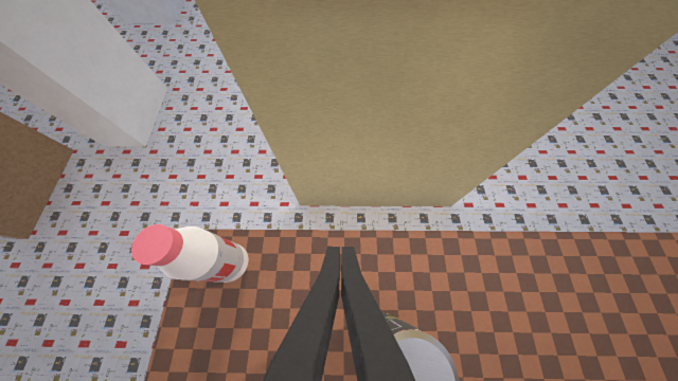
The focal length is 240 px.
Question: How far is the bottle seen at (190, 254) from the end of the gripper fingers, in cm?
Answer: The bottle seen at (190, 254) is located 14.8cm from the end effector's fingertips.

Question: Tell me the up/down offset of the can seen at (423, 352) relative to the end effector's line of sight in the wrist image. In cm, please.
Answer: Relative to where the jaws point in the wrist view, the can seen at (423, 352) is 7.2cm down.

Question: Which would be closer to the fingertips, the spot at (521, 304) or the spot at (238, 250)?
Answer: Among the spot at (521, 304) and the spot at (238, 250), the end effector's fingertips are closer to the spot at (238, 250).

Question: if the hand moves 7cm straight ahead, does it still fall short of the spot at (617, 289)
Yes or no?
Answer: Yes

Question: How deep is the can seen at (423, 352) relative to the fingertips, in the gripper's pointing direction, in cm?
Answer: Along the tool axis, the can seen at (423, 352) sits beyond the tool tip by 1.0cm.

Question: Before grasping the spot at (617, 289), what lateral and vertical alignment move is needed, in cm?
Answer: The gripper is lined up with the spot at (617, 289) once it moves 32.7cm right and 12.1cm down.

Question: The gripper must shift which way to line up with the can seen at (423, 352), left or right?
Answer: Compared with the jaws, the can seen at (423, 352) is off to the right.

